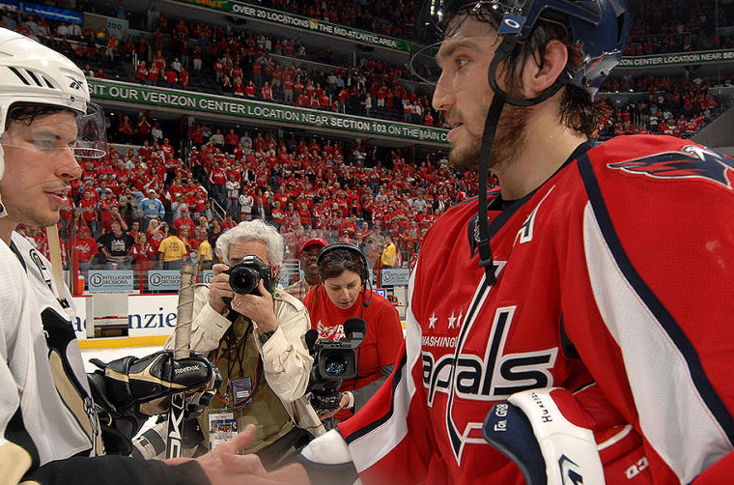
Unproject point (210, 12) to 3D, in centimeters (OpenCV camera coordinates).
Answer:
(-498, -732, 1896)

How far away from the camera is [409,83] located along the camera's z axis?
75.2 feet

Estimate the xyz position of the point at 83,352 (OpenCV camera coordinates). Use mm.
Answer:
(-3334, 1296, 6908)

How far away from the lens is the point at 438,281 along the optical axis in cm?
117

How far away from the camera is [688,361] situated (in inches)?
25.8

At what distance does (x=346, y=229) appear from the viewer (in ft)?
34.6

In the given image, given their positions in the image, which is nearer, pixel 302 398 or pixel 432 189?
pixel 302 398

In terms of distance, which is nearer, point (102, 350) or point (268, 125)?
point (102, 350)

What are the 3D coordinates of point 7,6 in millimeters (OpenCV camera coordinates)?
(-9293, -6094, 15617)

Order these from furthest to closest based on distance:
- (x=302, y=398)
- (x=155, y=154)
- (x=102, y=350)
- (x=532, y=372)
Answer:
1. (x=155, y=154)
2. (x=102, y=350)
3. (x=302, y=398)
4. (x=532, y=372)

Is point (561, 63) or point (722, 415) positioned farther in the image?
point (561, 63)

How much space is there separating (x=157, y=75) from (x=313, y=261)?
14.2 metres

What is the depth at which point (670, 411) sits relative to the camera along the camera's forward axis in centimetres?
68

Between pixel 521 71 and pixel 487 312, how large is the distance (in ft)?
1.50

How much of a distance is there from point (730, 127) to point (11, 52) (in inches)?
1085

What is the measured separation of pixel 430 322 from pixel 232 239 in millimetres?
1606

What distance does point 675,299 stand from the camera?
68cm

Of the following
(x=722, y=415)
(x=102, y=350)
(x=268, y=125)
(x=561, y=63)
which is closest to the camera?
(x=722, y=415)

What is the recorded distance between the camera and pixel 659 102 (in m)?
24.4

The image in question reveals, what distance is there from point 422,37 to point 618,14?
47cm

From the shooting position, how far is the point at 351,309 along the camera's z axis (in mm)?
3121

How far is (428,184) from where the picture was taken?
19.6 metres

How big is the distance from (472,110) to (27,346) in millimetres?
897
